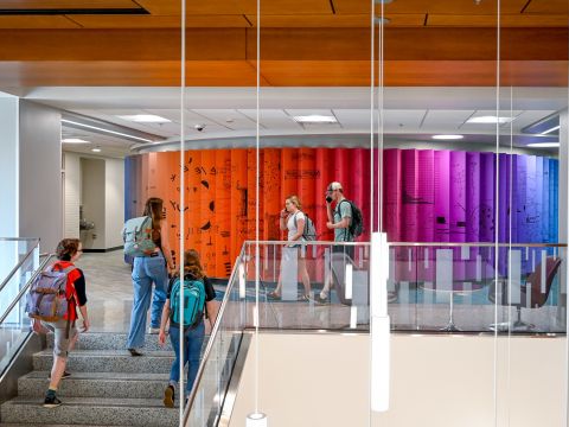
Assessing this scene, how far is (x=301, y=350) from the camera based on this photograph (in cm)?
789

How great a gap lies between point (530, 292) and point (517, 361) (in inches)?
32.4

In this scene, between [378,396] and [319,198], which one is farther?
[319,198]

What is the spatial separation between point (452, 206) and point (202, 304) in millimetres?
7550

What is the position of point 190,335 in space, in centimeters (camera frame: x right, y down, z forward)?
(-85, 110, 599)

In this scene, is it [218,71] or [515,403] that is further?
[515,403]

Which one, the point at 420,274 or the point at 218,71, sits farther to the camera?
the point at 420,274

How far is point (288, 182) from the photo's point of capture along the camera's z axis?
12.3 metres

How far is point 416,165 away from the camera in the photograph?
12207 mm

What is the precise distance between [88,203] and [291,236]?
1270 cm

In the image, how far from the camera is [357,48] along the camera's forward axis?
4716 millimetres

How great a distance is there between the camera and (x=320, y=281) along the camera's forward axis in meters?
7.84

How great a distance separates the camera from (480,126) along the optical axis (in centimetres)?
1157

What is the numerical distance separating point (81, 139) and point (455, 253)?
9.33m

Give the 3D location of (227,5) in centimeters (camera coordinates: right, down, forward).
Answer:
(-36, -131, 416)

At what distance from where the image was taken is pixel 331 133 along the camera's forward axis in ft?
40.1

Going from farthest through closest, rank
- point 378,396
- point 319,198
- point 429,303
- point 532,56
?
point 319,198
point 429,303
point 532,56
point 378,396

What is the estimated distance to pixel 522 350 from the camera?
7.60m

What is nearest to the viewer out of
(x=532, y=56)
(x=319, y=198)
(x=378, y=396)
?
(x=378, y=396)

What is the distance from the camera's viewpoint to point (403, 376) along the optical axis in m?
7.99

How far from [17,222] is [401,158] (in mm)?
6917

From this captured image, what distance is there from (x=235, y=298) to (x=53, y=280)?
1.75 m

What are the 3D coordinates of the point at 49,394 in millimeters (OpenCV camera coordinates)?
(-2408, 1850, 6765)
